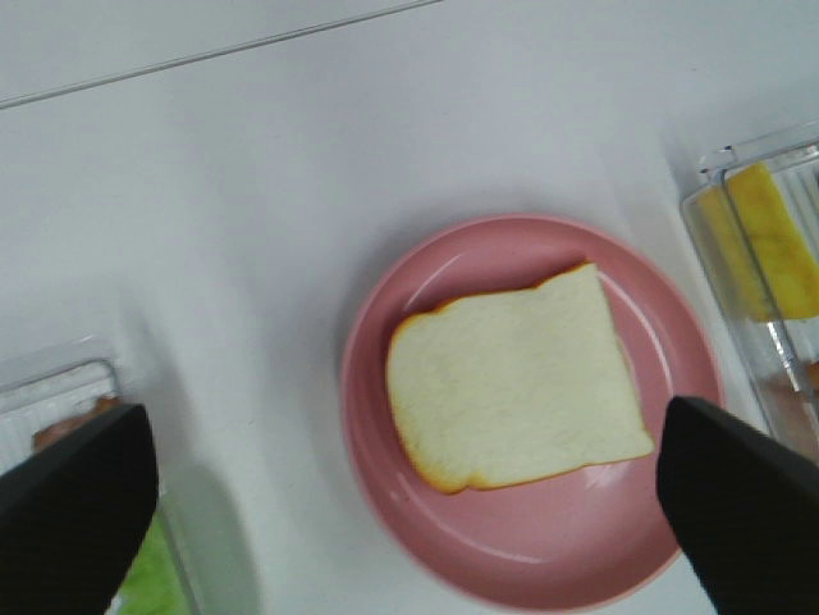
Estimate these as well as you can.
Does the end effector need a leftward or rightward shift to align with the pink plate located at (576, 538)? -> Right
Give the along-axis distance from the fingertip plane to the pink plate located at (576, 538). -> About 172 mm
